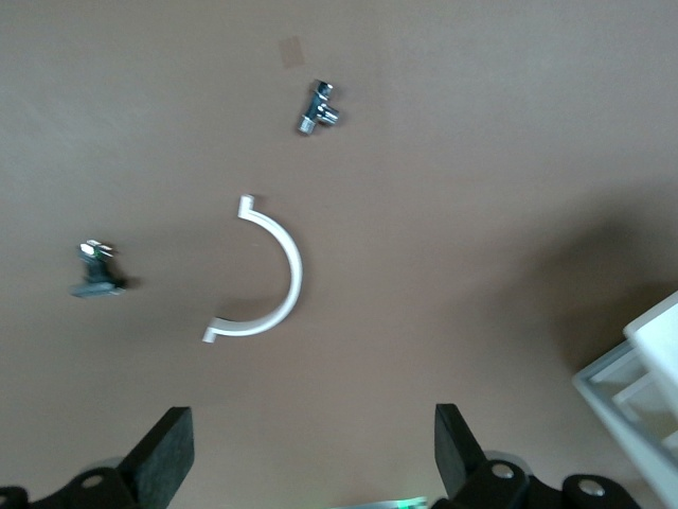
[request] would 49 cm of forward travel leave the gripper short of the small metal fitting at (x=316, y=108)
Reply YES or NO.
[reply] NO.
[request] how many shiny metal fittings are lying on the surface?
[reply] There are two.
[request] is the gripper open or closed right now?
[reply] It's open, with the two black fingers well apart.
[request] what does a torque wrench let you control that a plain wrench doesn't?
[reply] How tightly a fastener is turned
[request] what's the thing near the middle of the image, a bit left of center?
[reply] It's a white curved piece shaped like a C, with a short bent tab at each end.
